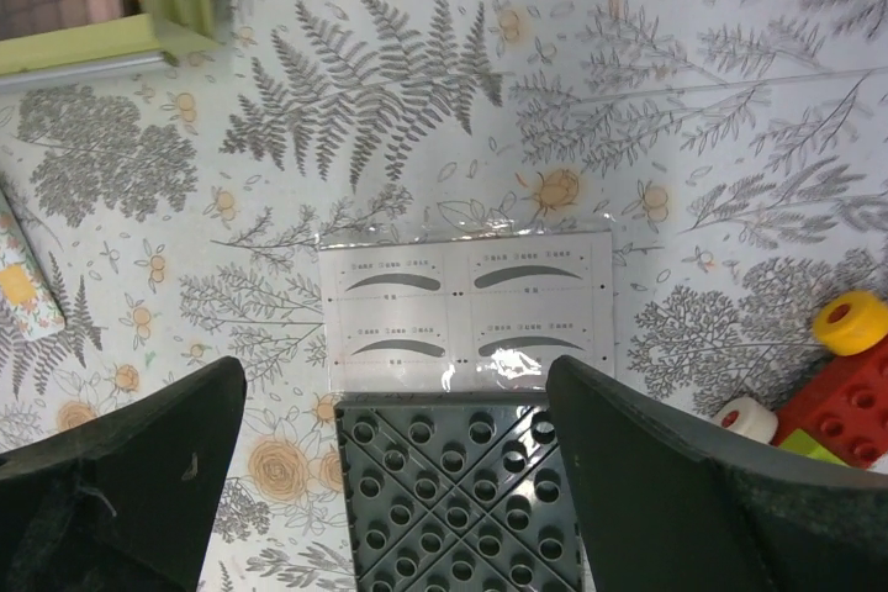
Could you estimate how far the red toy at (852, 410) is from the camera?
216 mm
Could you estimate how far the white eyebrow stencil card at (456, 315) is from the camera?
281 mm
is the white eyebrow stencil card at (456, 315) on the gripper's right side
Return a boolean.
true
